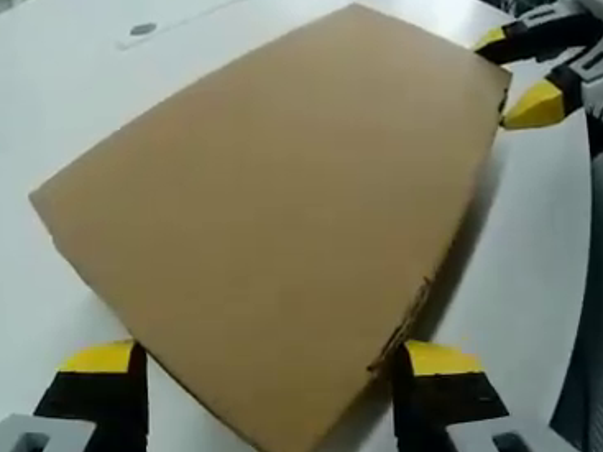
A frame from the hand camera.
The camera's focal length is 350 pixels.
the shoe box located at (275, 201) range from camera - 5.3 inches.
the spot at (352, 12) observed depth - 9.6 inches.
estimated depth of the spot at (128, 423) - 2.7 inches.
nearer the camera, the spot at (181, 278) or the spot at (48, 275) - The spot at (181, 278).
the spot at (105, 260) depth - 4.4 inches.
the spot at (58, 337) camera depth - 6.8 inches.
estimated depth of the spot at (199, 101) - 6.4 inches.
